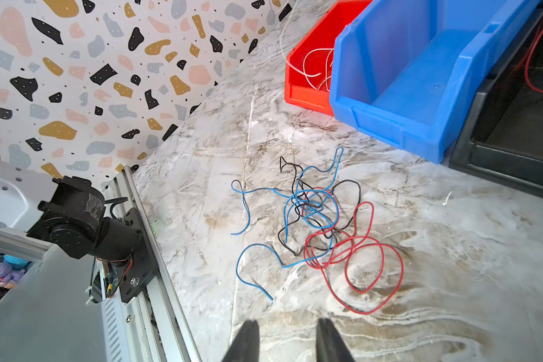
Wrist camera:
need to line up on the black bin at (523, 142), how much each way
In millimeters, please. Answer in JSON. Count right and down as positive.
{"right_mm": 236, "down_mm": -27}
Gripper needs to face the blue bin at (418, 51). What's the shift across and up/down (millimeters)? Answer in JSON. Count right and down as positive.
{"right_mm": 196, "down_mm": -111}
Tell me how far into the scene the black bin at (523, 142) sits, measured from the camera. In millimeters, please. Answer in JSON.
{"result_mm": 238}
